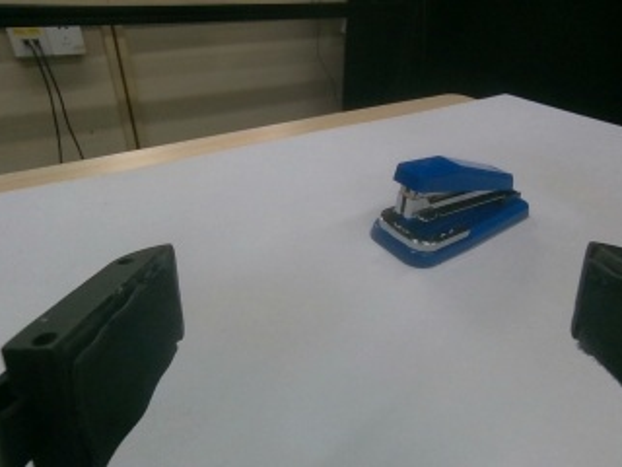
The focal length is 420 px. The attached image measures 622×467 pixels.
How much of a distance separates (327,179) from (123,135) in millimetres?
1257

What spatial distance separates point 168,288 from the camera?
0.283ft

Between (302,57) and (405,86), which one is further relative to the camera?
(302,57)

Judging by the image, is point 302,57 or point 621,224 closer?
point 621,224

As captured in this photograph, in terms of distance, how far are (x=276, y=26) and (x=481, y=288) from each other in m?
1.562

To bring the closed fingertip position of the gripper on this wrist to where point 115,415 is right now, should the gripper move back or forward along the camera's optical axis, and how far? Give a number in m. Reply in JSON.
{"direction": "back", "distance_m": 0.042}

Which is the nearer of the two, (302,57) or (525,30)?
(525,30)

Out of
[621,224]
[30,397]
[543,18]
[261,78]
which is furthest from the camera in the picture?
[261,78]

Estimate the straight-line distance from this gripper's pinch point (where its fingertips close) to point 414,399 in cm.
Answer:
11.2

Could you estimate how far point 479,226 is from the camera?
0.301m

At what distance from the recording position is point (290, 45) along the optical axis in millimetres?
1644

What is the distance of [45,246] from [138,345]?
26.5 cm

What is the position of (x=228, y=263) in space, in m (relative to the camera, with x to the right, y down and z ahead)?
(-0.054, 0.020, 0.280)

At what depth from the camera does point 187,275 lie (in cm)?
27.0

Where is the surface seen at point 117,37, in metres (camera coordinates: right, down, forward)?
(-0.583, -0.591, 1.299)

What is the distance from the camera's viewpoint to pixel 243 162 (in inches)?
16.45

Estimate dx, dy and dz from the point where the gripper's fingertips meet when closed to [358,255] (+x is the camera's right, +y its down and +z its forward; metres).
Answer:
(0.018, 0.008, 0.177)

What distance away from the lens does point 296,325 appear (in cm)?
23.4

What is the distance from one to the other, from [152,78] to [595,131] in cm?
131.1

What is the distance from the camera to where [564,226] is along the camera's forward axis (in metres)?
0.325

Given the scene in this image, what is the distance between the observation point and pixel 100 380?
0.066m

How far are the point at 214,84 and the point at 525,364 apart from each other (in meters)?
1.528

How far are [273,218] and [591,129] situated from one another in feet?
1.513

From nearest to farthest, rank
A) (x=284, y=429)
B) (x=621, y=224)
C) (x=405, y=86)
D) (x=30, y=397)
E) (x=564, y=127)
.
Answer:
(x=30, y=397) → (x=284, y=429) → (x=621, y=224) → (x=564, y=127) → (x=405, y=86)

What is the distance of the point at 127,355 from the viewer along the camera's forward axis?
73 mm

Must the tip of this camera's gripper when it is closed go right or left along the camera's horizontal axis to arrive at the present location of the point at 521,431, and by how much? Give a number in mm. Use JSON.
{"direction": "right", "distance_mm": 77}

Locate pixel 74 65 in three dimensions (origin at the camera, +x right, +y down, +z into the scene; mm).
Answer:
(-689, -492, 1263)
